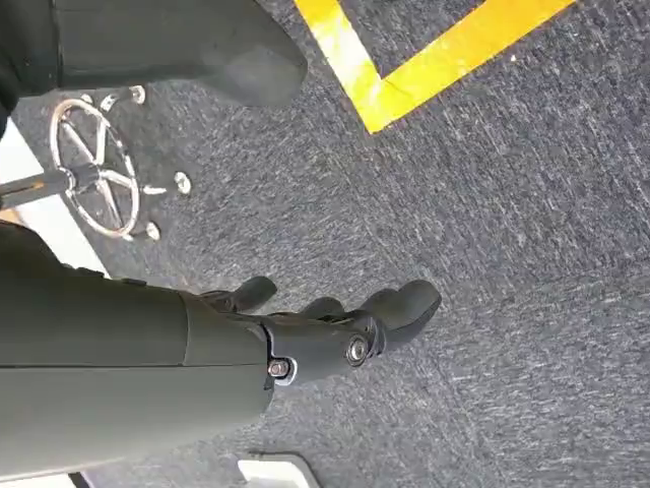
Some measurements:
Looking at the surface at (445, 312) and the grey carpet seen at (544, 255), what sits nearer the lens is the grey carpet seen at (544, 255).
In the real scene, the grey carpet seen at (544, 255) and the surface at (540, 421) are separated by twenty-eight centimetres, point to point.
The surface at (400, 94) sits sixty-two centimetres from the camera.
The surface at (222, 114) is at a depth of eighty-one centimetres.
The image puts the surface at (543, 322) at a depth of sixty-three centimetres.
